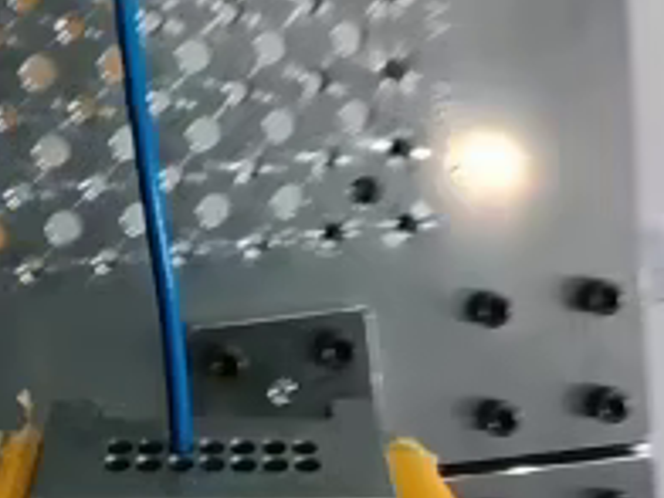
At what distance from the camera does the spot at pixel (x=560, y=133) appear?
A. 10.9 inches
B. 15.6 inches
=> A
In this picture, how far from the camera is the spot at pixel (x=645, y=296)?
A. 11.3 inches
B. 19.0 inches
=> A
Find the depth of the spot at pixel (x=286, y=357).
A. 31.5 inches
B. 10.6 inches
C. 18.2 inches
D. 54.3 inches
=> B
So how far away from us is the spot at pixel (x=431, y=198) in this picture?
A. 6.2 inches
B. 10.8 inches
C. 18.9 inches
D. 33.2 inches
=> B
